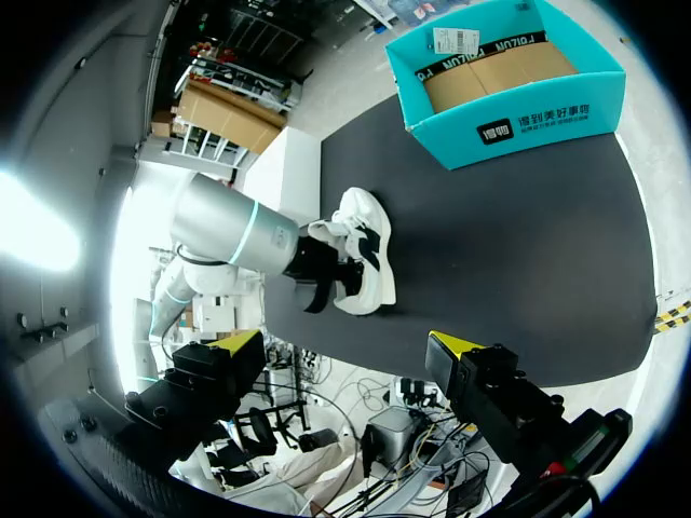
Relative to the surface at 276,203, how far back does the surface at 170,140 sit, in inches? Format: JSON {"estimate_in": 117.1}
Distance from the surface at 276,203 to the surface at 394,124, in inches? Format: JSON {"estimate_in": 14.9}
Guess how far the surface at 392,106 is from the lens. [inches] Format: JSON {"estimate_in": 20.5}
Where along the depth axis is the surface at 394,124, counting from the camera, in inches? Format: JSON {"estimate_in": 20.1}
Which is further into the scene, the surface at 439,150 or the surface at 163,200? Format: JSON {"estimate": "surface at 163,200"}
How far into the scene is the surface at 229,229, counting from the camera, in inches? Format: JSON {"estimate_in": 10.1}
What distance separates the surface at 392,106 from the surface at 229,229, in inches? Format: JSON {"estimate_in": 20.9}
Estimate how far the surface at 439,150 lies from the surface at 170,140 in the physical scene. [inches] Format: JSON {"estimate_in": 230.5}
